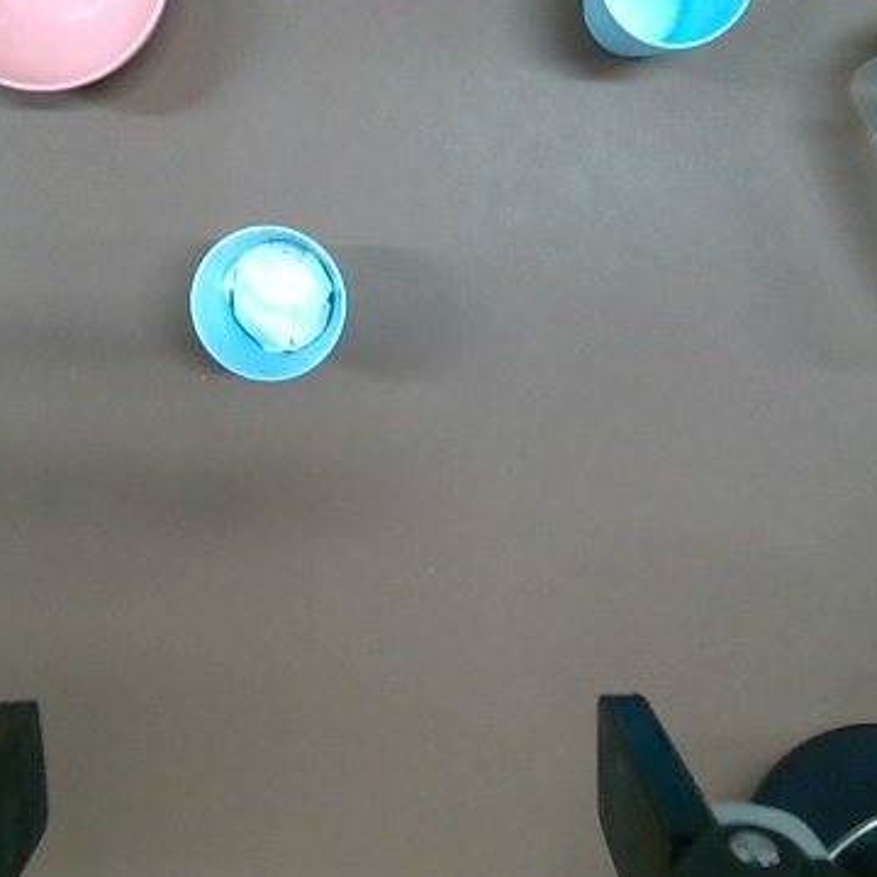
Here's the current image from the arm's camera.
- How would you describe where the point seen at (271, 300) is, relative to the fingers, on all three gripper axes, in millimeters? Number only. Positive means right and up and forward.
= -48, +55, +358
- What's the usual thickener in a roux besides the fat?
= Flour
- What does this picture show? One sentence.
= A gripper's view of a mostly bare grey-brown surface with two blue cups and a pink dish, one of the cups holding something white and crumpled.
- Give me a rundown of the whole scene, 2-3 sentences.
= A plain grey-brown surface is seen from above, with a blue cup holding something white and crumpled on the left. Part of a pink dish is at the top left, another blue cup is cut off at the top right, and a sliver of a pale object shows at the right edge. Dark gripper fingers poke in at the bottom, with a dark rounded object in the bottom right corner.
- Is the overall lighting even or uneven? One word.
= Uneven
